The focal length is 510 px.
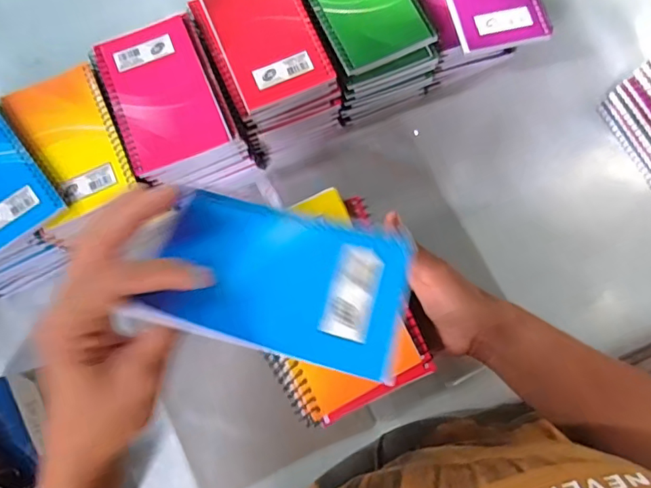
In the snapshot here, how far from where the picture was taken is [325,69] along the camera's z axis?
43.6 centimetres

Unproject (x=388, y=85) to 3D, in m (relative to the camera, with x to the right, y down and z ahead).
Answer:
(0.058, -0.147, 0.473)

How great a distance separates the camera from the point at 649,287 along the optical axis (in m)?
0.48

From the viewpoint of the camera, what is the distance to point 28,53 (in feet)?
1.84

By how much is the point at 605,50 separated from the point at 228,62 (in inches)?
15.47

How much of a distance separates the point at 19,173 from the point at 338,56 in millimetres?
282

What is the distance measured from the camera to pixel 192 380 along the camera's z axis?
456 millimetres

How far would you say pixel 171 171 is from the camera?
1.363 ft

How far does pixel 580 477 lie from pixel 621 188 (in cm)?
33.6

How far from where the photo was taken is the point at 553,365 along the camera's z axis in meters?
0.33

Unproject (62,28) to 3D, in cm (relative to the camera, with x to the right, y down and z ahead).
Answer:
(-29.4, -24.1, 57.0)

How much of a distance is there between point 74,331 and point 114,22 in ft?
1.50

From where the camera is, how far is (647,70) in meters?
0.45

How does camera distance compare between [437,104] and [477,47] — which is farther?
[437,104]

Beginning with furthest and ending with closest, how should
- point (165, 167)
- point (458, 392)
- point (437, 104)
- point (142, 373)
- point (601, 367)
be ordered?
point (437, 104) > point (458, 392) > point (165, 167) > point (601, 367) > point (142, 373)

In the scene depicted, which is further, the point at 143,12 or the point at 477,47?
the point at 143,12

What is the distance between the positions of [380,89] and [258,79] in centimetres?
11.5

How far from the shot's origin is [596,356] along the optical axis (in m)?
0.33

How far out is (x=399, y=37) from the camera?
17.90 inches

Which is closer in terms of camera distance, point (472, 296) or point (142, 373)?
point (142, 373)

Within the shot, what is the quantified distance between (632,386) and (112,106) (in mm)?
435

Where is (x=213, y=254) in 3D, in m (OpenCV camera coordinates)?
(-0.059, 0.005, 0.267)

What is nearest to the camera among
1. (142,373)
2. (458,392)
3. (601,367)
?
(142,373)
